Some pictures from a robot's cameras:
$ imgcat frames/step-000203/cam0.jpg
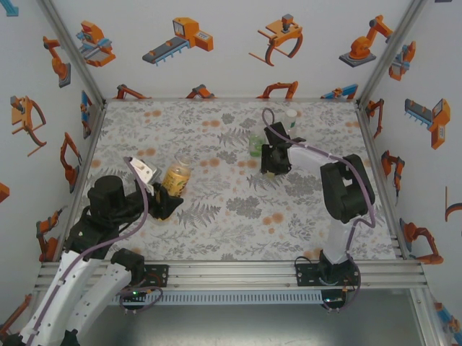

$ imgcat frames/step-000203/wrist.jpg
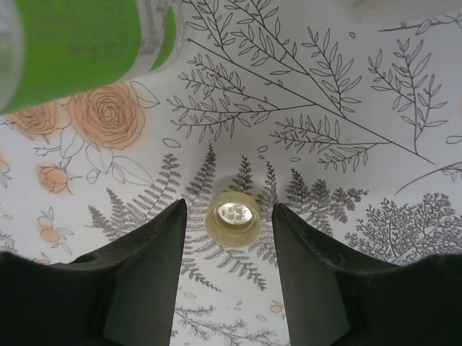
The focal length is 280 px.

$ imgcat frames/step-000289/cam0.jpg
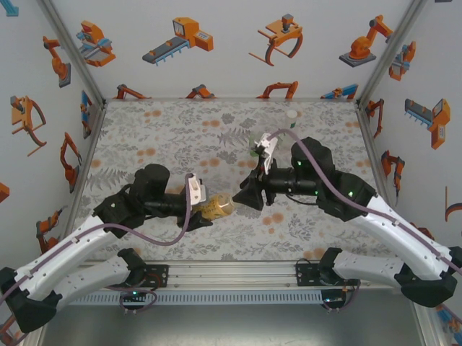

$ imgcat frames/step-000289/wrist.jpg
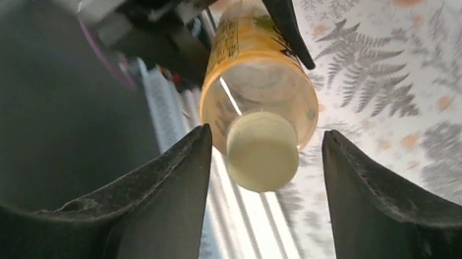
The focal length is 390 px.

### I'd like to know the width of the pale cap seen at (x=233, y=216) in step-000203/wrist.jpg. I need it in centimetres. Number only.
3.0

